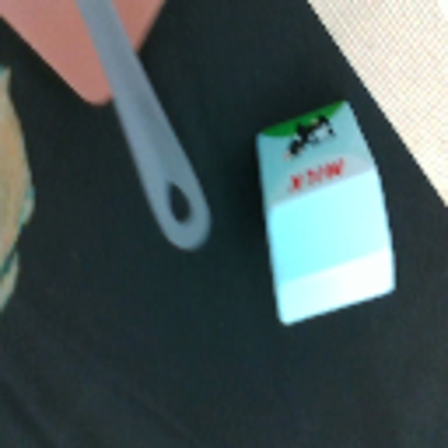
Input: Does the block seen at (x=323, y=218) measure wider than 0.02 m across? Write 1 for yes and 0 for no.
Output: 1
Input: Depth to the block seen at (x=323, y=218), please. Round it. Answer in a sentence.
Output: It's about 0.19 m away.
